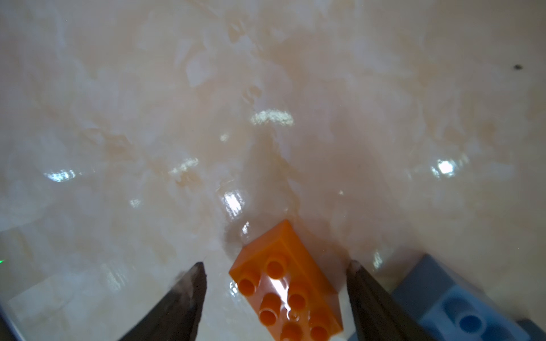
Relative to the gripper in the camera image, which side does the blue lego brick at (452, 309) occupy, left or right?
right

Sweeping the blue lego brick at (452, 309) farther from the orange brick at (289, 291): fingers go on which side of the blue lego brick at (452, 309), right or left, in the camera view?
left

